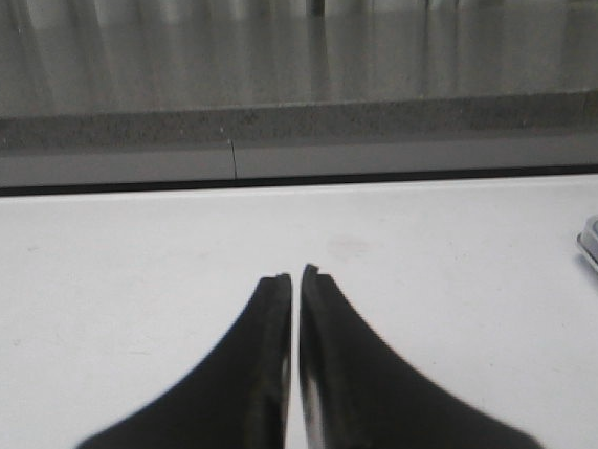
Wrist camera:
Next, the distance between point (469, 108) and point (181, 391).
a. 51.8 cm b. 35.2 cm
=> a.
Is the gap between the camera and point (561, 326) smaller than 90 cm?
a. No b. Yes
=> b.
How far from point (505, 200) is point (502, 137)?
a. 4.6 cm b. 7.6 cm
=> b.
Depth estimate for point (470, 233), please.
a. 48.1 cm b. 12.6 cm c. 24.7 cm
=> a.
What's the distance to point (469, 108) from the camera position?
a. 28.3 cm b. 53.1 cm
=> b.
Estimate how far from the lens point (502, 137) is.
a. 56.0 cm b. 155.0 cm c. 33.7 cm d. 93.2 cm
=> a.
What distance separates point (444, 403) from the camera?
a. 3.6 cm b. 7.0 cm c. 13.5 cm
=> b.
